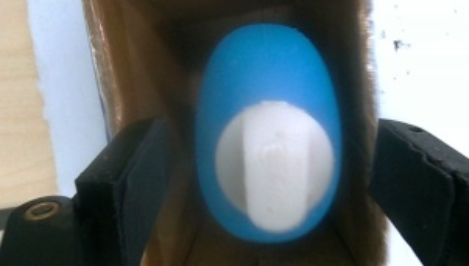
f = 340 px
[INFO] real distance the spot at (443, 164) to the spot at (100, 192): 7.2cm
[INFO] depth reading for the spot at (52, 19): 29.3cm
[INFO] more distant of the spot at (445, 86) / the spot at (100, 192): The spot at (445, 86)
